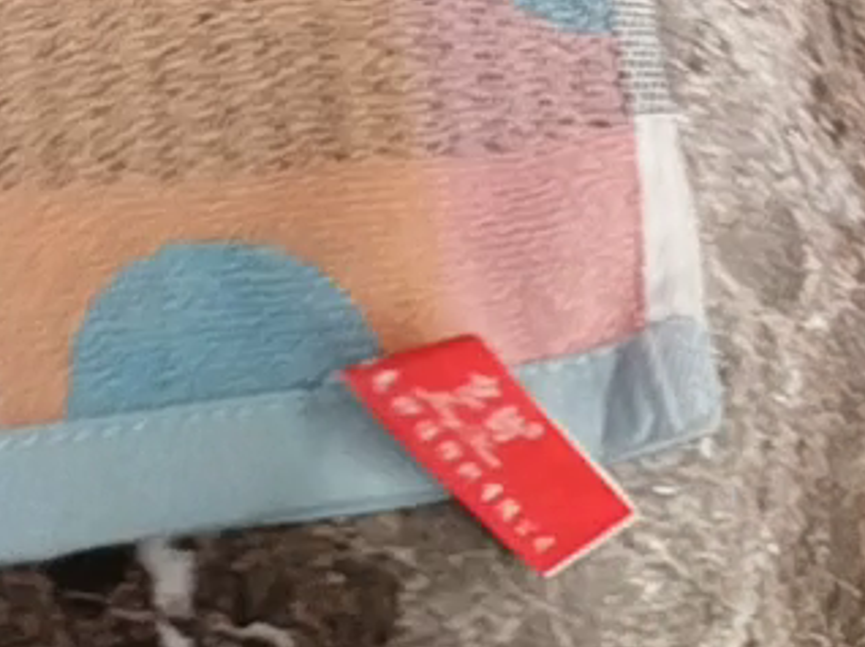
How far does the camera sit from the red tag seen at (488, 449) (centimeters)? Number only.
11.0

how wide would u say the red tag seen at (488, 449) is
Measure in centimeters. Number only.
1.5

